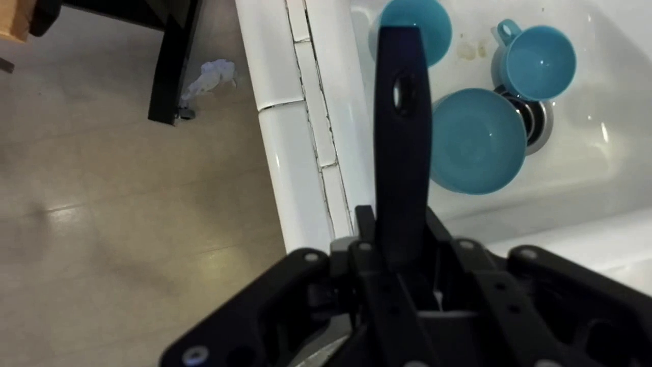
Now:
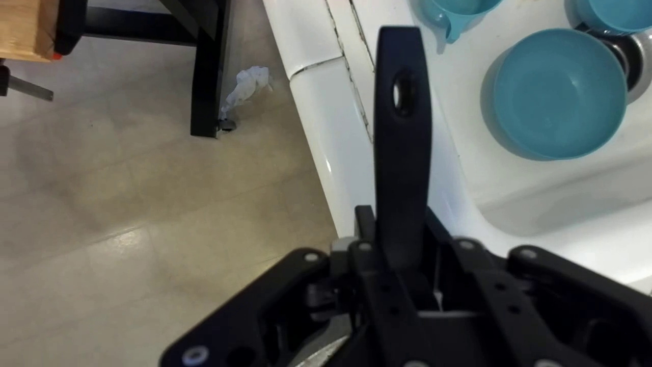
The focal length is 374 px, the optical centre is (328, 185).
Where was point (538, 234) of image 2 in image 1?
hidden
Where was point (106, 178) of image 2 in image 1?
[50, 150]
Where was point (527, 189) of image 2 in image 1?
[444, 215]
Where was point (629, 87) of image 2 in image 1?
[529, 143]
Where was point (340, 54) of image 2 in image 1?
[302, 98]
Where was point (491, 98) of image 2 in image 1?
hidden
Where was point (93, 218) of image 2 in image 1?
[31, 190]
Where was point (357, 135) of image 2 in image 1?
[308, 166]
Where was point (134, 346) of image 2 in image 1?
[61, 325]
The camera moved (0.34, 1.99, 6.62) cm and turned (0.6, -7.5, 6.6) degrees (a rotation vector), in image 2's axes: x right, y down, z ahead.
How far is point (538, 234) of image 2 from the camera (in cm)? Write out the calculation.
Same point in image 1: hidden, so can't triangulate
Depth by eye ≈ 28.4 cm
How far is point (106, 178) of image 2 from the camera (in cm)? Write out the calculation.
Same point in image 1: (50, 150)
Lens distortion: small
With the camera's turn undone = (50, 150) rotated by (-0.6, 7.5, -6.6) degrees = (118, 184)
Parallax in x = 118 - 106 = 12 px
Pixels from centre = 118 - 328 = -210 px
Depth = (focal length × move right - pixels from centre × move ahead) / parallax = (374 × 0.34 - (-210) × 6.62) / 12 = (127.16 - (-1390.2)) / 12 = 1517.36 / 12 = 126.4 cm
